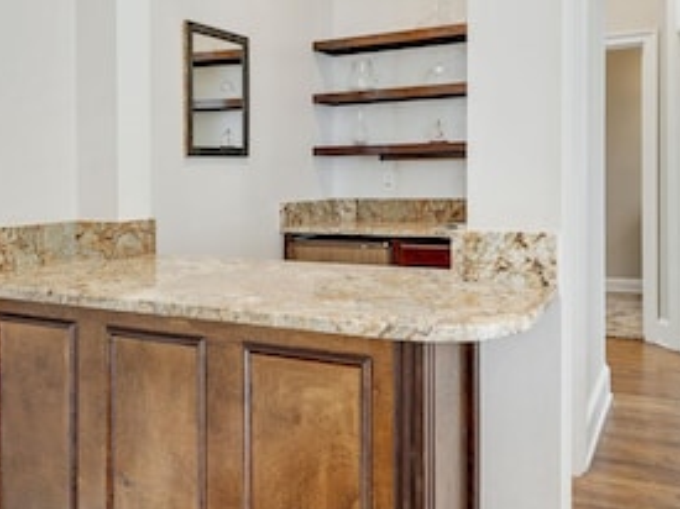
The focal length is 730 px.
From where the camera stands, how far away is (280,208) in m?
3.67

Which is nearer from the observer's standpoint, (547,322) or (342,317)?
(342,317)

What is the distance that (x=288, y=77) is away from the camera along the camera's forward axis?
12.1 feet

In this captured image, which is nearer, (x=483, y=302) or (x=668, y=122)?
(x=483, y=302)

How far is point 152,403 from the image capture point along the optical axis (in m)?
1.65

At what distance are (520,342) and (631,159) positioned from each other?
5.94m

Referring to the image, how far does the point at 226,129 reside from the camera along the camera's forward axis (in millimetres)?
3204

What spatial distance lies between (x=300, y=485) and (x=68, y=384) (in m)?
0.65

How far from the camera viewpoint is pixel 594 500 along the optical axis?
2667 mm

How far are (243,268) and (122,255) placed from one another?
50 cm

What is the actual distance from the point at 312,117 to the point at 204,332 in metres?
2.56

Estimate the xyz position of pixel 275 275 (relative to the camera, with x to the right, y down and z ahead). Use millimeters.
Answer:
(-171, 50, 1908)

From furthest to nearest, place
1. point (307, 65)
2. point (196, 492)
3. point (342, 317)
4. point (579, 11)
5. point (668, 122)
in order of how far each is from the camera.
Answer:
point (668, 122)
point (307, 65)
point (579, 11)
point (196, 492)
point (342, 317)

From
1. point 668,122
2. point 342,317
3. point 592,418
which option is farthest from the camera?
point 668,122

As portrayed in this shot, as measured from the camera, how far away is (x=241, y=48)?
10.8 feet

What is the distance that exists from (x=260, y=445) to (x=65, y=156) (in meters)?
1.21

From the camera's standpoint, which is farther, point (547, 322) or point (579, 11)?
point (579, 11)

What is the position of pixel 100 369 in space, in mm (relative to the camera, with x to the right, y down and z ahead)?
(-564, 264, 1715)

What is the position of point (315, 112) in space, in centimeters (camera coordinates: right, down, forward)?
(-14, -79, 397)

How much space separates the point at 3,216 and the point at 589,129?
2.28 m

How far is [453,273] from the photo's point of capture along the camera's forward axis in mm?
1820

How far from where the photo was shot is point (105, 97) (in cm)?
221

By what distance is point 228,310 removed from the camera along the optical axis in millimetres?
1453
